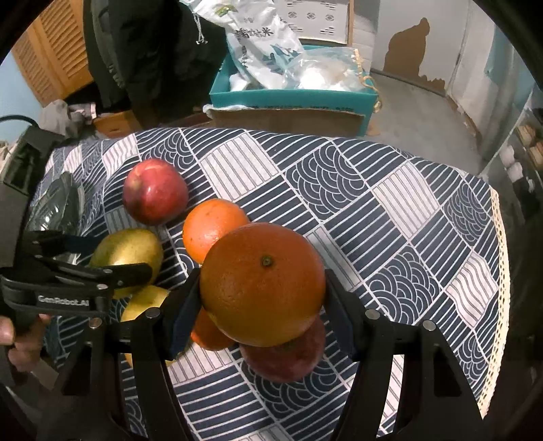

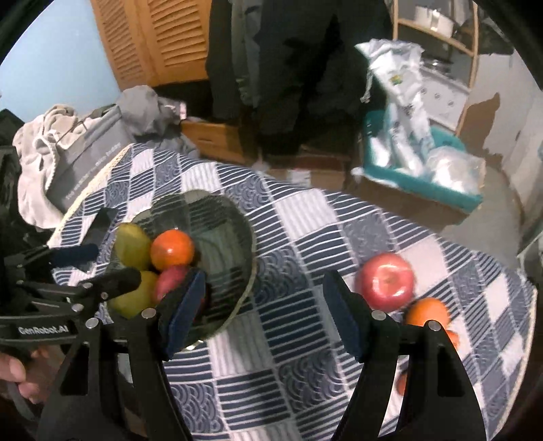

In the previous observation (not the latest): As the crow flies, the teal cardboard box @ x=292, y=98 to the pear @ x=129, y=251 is 37.5 centimeters.
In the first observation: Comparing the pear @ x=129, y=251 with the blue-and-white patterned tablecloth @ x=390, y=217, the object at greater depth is the blue-and-white patterned tablecloth.
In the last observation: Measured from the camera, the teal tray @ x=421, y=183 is 35.8 centimeters away.
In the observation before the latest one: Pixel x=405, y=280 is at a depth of 17.3 centimeters.
